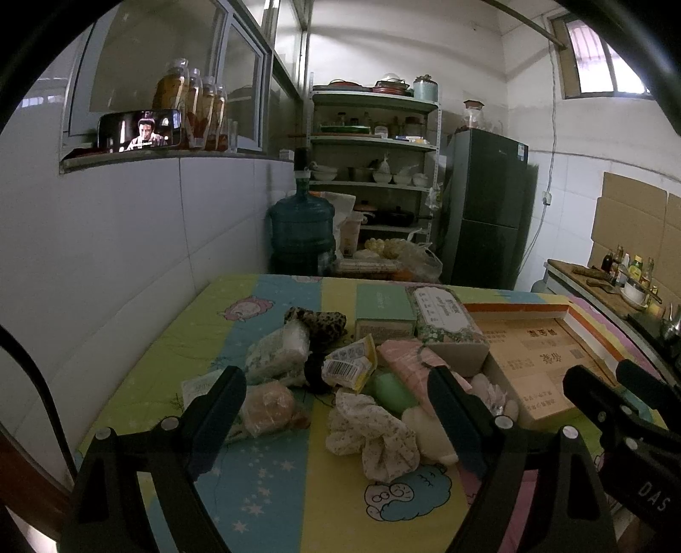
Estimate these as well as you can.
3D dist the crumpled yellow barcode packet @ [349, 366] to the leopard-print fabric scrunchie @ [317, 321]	7cm
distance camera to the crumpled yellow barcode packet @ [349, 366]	23cm
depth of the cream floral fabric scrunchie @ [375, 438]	18cm
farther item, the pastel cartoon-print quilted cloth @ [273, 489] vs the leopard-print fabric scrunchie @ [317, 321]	the leopard-print fabric scrunchie
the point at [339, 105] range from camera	178cm
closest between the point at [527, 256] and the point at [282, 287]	the point at [282, 287]
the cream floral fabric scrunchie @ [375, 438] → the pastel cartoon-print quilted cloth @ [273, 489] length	9cm
